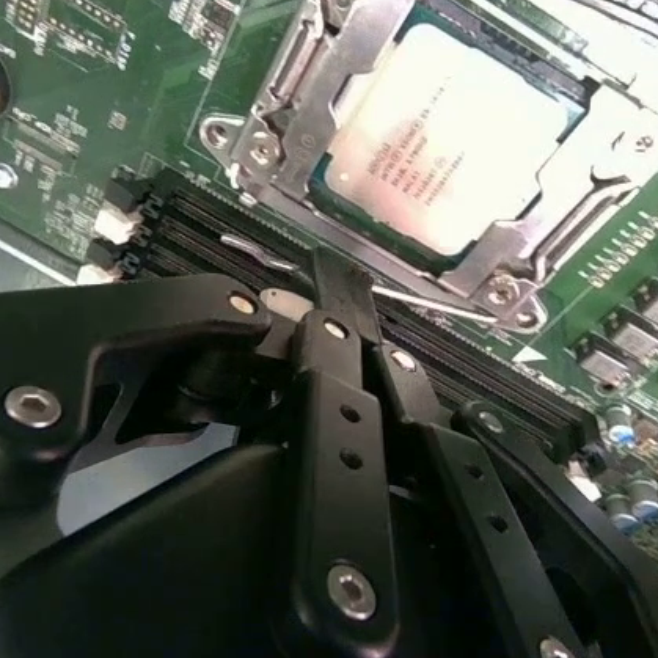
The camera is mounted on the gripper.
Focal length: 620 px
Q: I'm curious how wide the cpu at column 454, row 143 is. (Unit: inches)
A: ~1.7 in.
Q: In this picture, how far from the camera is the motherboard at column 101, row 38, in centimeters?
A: ~15.2 cm.
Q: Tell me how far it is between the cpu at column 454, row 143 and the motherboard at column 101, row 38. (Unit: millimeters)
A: ~89 mm.
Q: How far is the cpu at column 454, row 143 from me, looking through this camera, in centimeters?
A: ~13.8 cm.
